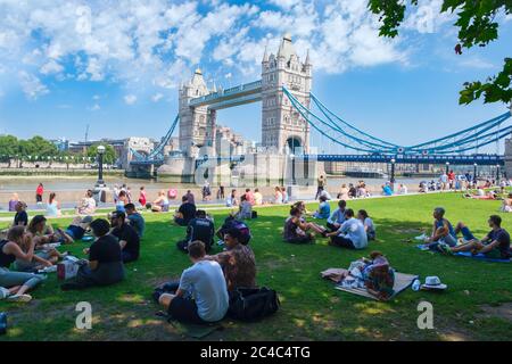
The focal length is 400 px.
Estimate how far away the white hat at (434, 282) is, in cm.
510.5
